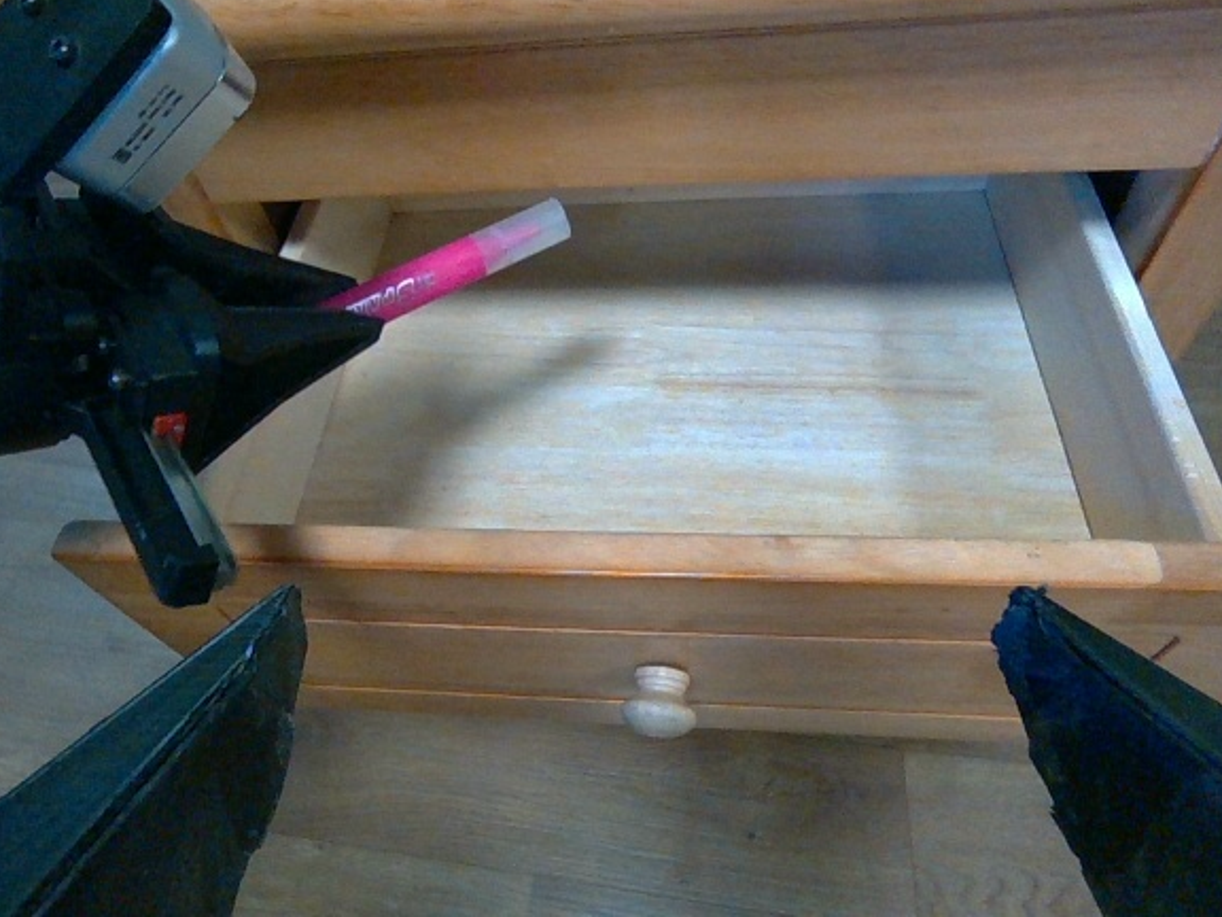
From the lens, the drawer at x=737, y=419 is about 38.5 cm away.
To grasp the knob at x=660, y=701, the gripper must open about 2.0 cm.
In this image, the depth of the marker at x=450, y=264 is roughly 29.5 cm.
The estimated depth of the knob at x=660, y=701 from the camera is 27.1 cm.
